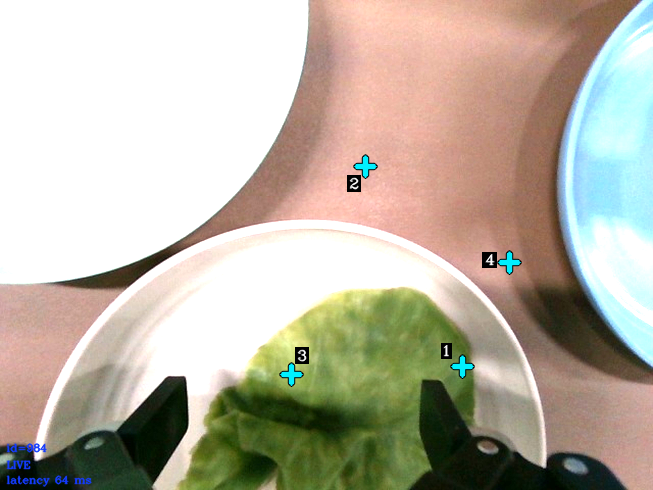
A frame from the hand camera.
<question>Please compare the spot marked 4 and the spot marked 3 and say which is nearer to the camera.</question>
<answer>The spot marked 3</answer>
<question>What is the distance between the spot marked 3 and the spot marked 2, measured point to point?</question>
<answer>9.2 cm</answer>
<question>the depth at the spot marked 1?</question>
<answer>16.3 cm</answer>
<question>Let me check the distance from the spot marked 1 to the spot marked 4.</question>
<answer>5.5 cm</answer>
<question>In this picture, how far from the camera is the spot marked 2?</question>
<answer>17.2 cm</answer>
